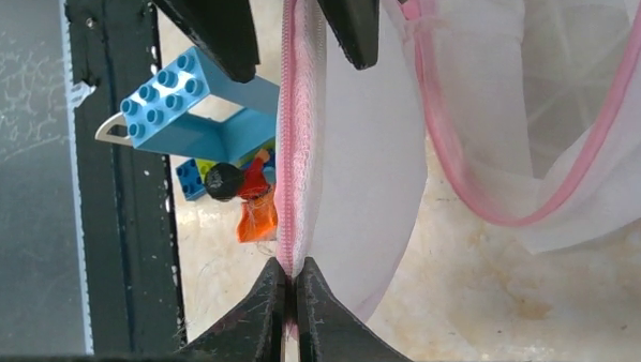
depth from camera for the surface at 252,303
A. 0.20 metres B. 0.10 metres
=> B
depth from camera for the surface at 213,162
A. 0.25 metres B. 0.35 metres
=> B
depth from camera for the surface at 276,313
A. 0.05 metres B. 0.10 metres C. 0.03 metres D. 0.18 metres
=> B
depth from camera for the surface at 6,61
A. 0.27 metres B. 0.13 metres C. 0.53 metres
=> C
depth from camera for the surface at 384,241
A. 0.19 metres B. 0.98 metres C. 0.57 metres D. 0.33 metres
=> A
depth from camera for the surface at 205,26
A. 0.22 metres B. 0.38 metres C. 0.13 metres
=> C
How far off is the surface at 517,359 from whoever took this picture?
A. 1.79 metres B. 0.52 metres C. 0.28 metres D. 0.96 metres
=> C
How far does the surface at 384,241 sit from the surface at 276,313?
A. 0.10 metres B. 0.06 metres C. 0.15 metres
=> A
